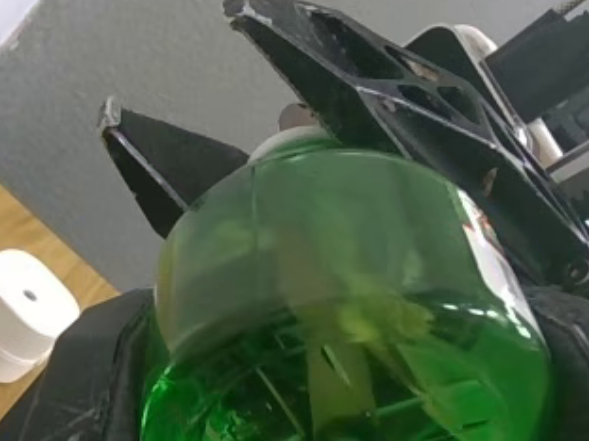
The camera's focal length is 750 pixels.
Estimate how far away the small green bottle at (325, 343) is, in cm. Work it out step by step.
True size ≈ 3.9 cm
Endpoints: (158, 324), (548, 369)
Apparent size = √((548 - 158)² + (369 - 324)²) = 393 px
Depth = focal length × true size / apparent size = 750 × 3.9 / 393 = 7.4 cm
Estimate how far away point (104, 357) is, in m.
0.075
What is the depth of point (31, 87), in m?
0.700
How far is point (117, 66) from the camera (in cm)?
69.6
